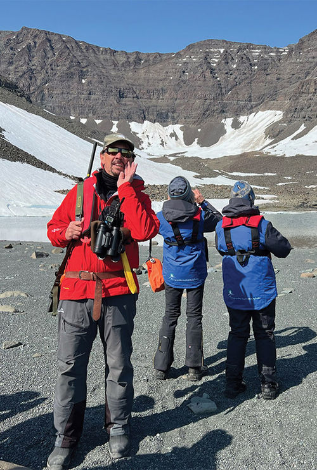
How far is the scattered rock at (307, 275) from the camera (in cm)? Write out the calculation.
Opposite edges: (300, 276), (315, 275)
Physical size: about 38.4 cm
Size in the image = sqrt((315 - 300)^2 + (276 - 275)^2) = 15 px
Focal length: about 430 px
Distance = focal length * physical size / size in the image = 430 * 38.4 / 15 = 1100.8 cm
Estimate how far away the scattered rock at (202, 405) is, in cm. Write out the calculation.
Opposite edges: (187, 406), (216, 406)
Physical size: about 28.6 cm
Size in the image = 216 - 187 = 29 px
Distance = focal length * physical size / size in the image = 430 * 28.6 / 29 = 424.1 cm
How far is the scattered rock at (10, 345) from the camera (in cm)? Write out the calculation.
Opposite edges: (1, 347), (22, 343)
Physical size: about 29.3 cm
Size in the image = sqrt((22 - 1)^2 + (347 - 343)^2) = 21 px
Distance = focal length * physical size / size in the image = 430 * 29.3 / 21 = 600.0 cm
